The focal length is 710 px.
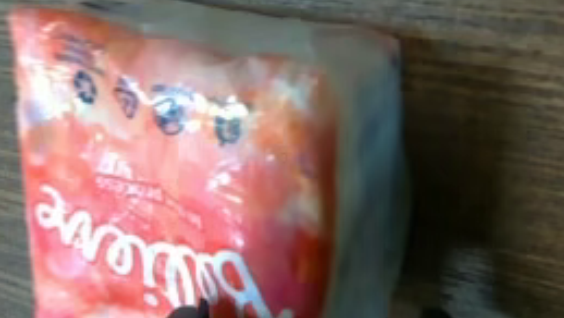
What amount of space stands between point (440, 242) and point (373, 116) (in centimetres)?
2.7

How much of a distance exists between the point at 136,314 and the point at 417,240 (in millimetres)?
42

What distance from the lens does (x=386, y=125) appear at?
9.5 centimetres

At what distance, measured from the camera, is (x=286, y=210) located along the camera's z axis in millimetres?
84

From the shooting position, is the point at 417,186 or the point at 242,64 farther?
the point at 417,186

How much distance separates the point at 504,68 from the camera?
9.3 centimetres

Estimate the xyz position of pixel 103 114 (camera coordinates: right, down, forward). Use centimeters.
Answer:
(-2.4, -0.6, 9.5)

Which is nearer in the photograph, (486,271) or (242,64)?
(242,64)

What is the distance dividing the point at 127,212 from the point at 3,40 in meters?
0.064

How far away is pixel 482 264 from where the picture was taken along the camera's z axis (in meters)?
0.104

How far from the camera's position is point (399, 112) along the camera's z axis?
100 mm

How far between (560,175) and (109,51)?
0.062 meters

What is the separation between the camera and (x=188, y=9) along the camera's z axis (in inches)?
4.16

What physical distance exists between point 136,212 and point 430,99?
1.72 inches

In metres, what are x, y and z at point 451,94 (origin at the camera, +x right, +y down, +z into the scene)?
(0.024, -0.009, 0.098)

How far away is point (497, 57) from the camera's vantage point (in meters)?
0.093

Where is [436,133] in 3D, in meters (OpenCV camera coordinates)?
(0.022, -0.004, 0.101)

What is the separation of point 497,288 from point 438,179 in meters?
0.018

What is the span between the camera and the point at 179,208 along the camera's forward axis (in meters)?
0.092

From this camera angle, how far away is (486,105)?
9.6 cm
